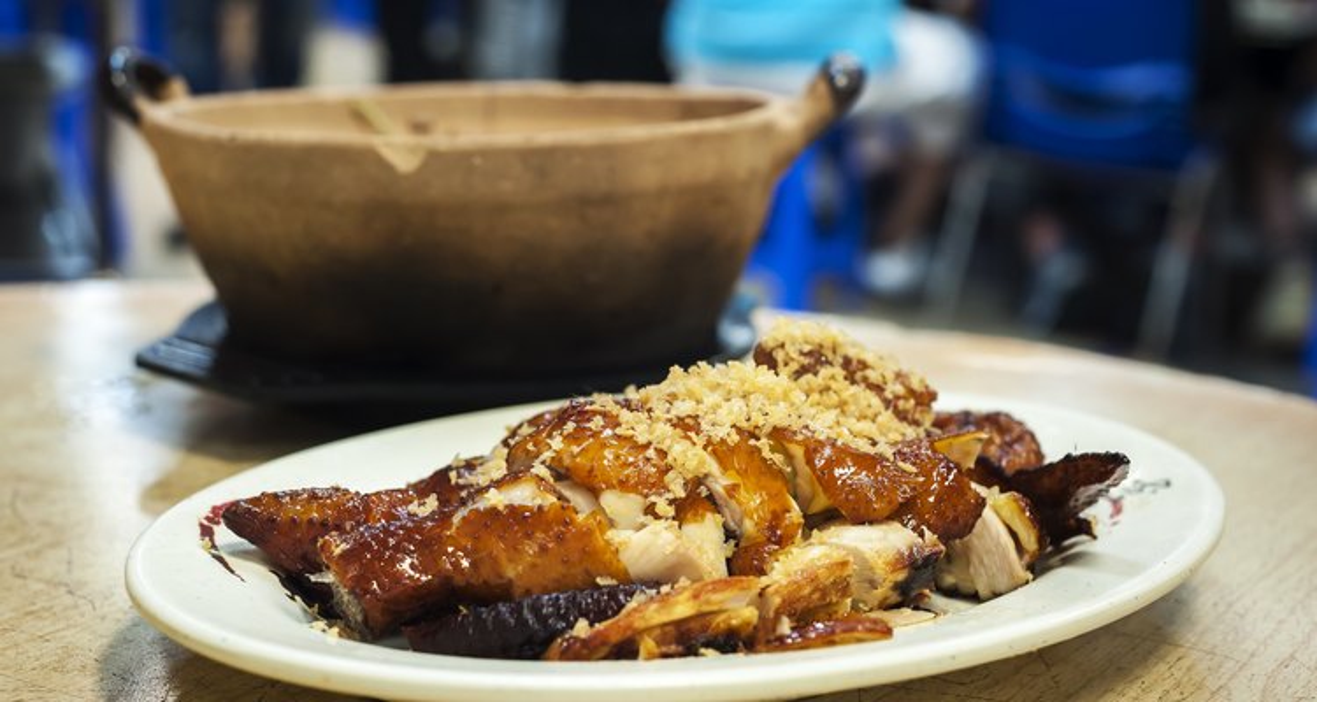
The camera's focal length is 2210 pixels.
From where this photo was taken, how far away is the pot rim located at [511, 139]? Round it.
Seen from the camera, the pot rim located at [511, 139] lies at a depth of 0.72m.
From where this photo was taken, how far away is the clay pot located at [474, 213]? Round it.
Seen from the camera, the clay pot located at [474, 213] lies at a depth of 0.72m.
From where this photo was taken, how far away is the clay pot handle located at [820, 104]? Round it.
Seen from the camera, the clay pot handle located at [820, 104] lies at a depth of 0.80m.
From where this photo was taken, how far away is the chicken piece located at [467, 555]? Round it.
Seen from the camera, the chicken piece located at [467, 555] lies at a depth of 0.55m.
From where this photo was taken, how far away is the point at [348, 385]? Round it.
Seen from the camera, the point at [348, 385] lies at a depth of 0.73m.
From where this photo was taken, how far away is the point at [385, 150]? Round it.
Seen from the camera, the point at [385, 150] lies at a depth of 0.71m.
